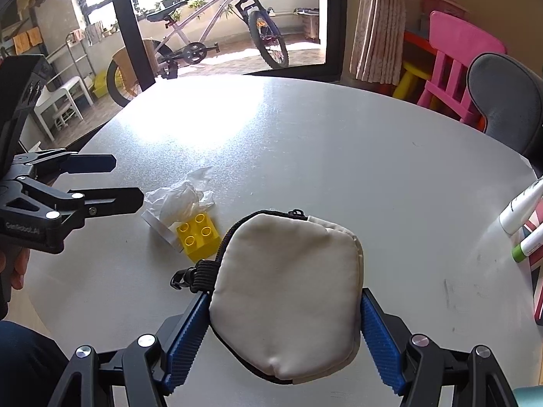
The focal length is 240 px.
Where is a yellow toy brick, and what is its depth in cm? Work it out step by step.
Position in the image: (199, 236)
Edges: (182, 246), (216, 229)
Size in the image = √((216 - 182)² + (246 - 229)²) = 38 px
Real size ≈ 3.1 cm
Distance = focal length · real size / size in the image = 240 · 3.1 / 38 = 19.6 cm
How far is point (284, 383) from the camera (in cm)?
9.4
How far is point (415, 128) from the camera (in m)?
0.288
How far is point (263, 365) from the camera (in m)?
0.094
